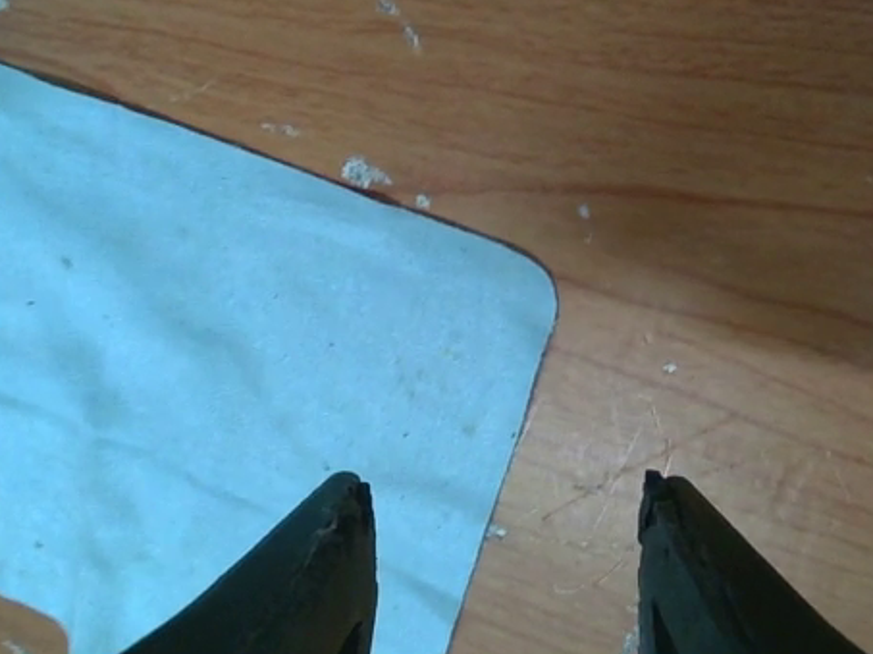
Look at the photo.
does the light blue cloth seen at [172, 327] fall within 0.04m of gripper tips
No.
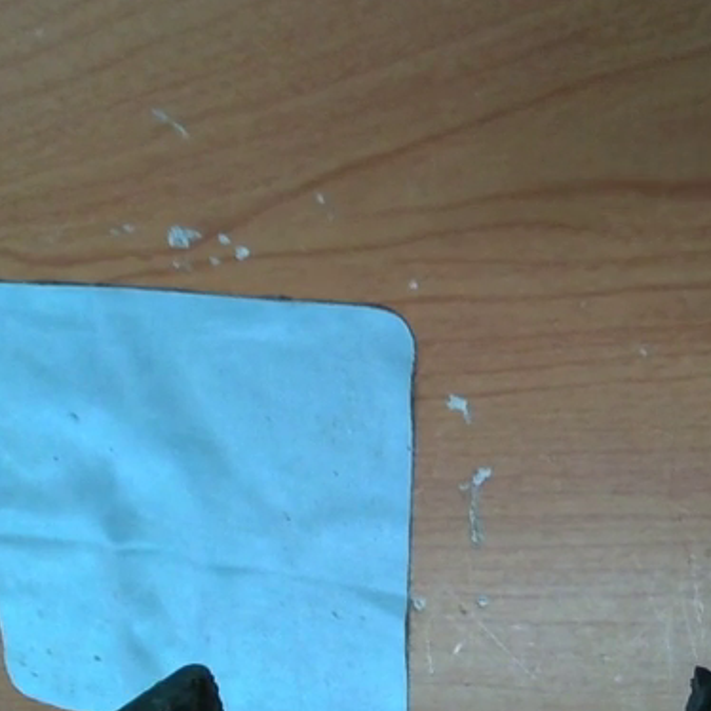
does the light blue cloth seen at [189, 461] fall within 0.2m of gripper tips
Yes.
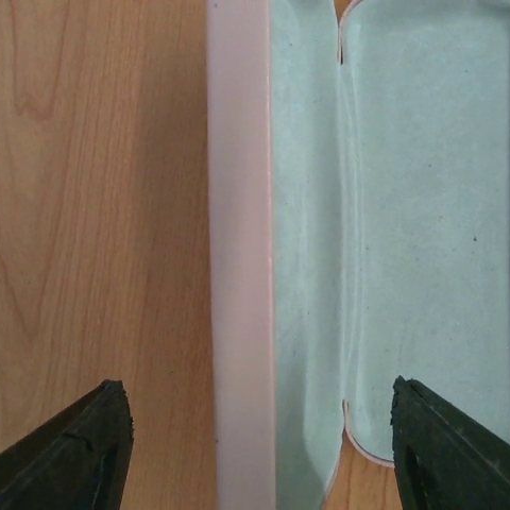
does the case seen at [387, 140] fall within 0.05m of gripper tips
No.
